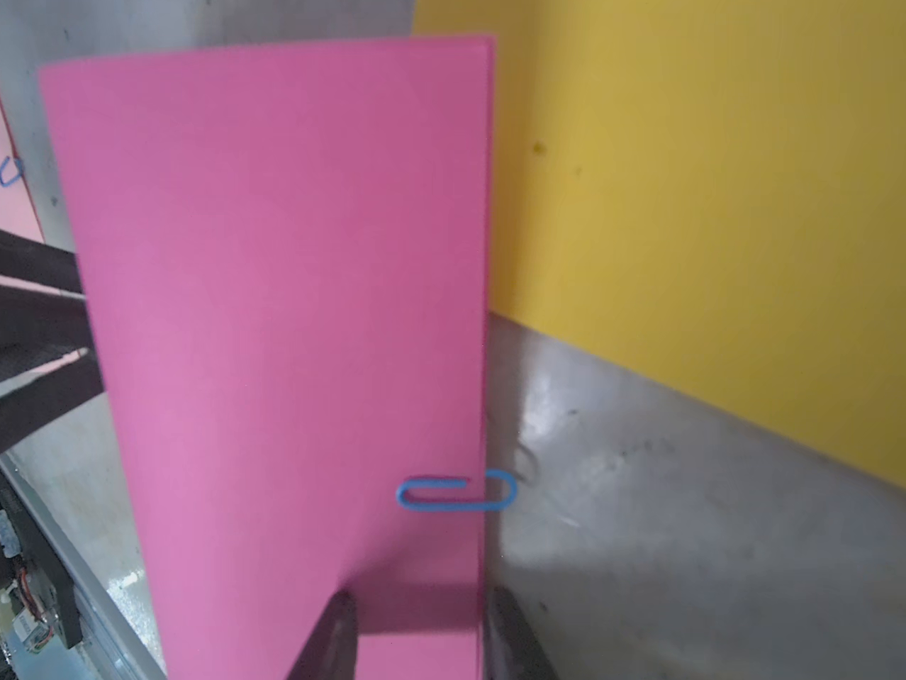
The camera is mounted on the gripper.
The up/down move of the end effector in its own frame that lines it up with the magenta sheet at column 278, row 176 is 7.5 centimetres up.
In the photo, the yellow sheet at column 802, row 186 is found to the right of the gripper.
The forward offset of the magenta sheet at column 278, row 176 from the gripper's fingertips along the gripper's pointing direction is 0.8 centimetres.
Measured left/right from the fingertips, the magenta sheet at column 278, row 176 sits 2.2 centimetres to the left.
